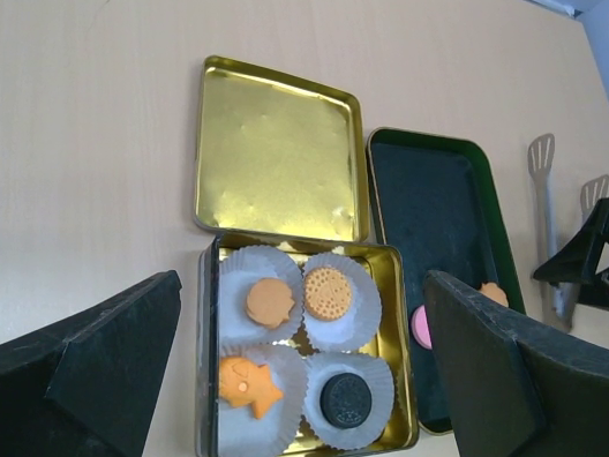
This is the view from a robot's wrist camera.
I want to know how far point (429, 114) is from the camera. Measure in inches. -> Close to 22.1 in.
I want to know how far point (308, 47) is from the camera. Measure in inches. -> Close to 19.9 in.
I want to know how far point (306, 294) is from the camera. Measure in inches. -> Close to 15.6 in.
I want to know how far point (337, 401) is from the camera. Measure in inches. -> Close to 14.7 in.
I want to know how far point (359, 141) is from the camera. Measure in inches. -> Close to 19.2 in.
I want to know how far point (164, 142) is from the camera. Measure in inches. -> Close to 15.7 in.
